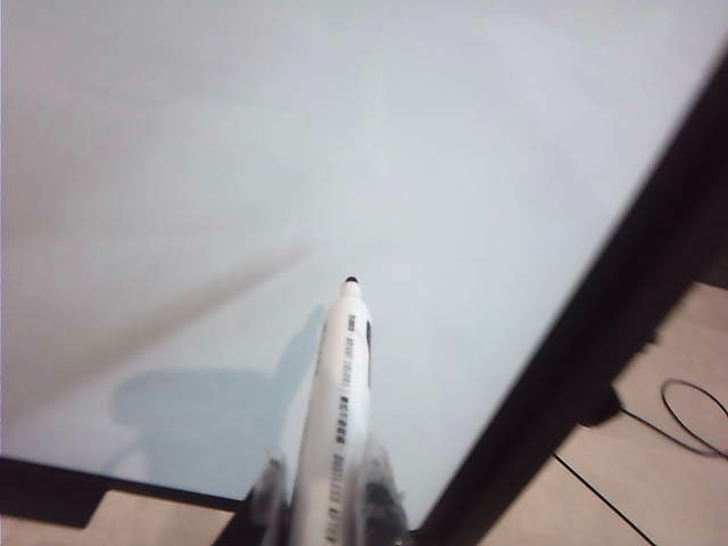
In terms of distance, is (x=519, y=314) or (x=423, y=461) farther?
(x=423, y=461)

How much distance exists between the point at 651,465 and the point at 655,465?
1.6 centimetres

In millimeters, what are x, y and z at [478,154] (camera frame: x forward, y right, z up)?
(192, 40, 43)

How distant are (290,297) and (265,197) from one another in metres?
0.05

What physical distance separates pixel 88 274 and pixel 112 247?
22mm

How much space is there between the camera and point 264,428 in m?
0.30

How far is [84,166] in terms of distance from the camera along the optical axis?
0.20 m

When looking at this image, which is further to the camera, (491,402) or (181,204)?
(491,402)

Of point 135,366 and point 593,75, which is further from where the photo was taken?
point 135,366

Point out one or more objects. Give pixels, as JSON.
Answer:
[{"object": "pen", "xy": [338, 398]}]

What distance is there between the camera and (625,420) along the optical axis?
146.3cm

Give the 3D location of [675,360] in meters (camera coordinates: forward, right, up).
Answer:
(1.752, 1.026, -0.299)

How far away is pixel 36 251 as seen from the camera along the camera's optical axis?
230 millimetres

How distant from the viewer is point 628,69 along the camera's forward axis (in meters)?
0.17

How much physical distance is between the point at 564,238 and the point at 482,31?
9.0 cm

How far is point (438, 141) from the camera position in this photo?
0.19 metres

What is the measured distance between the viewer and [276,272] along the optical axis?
0.23 metres

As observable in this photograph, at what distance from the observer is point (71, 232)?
0.22 meters
